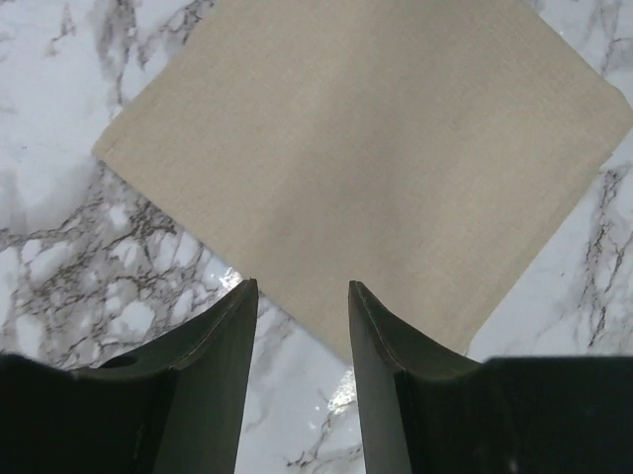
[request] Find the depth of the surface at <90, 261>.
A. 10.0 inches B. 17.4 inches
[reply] A
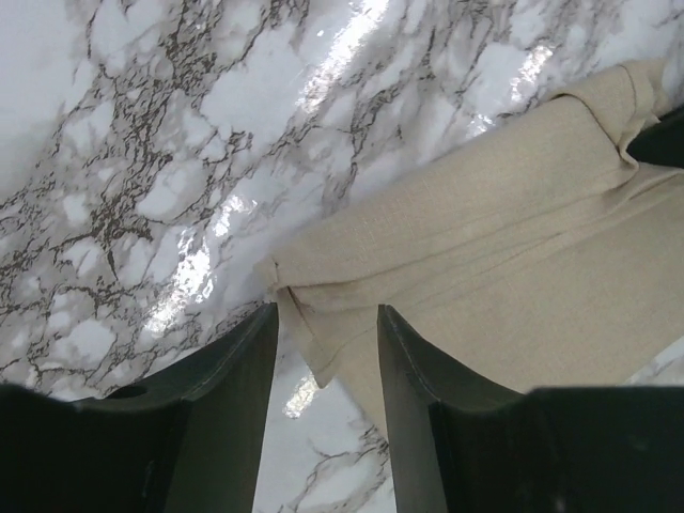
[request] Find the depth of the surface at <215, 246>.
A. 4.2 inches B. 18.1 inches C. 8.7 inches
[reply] C
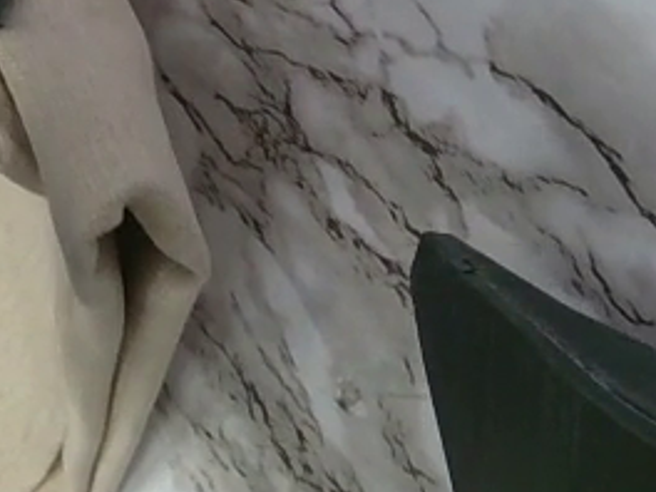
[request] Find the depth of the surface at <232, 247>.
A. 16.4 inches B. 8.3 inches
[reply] B
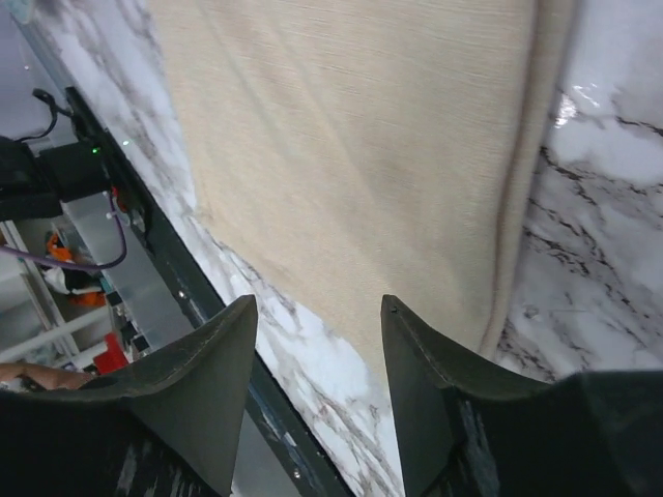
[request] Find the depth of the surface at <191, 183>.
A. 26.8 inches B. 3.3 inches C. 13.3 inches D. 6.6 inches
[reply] C
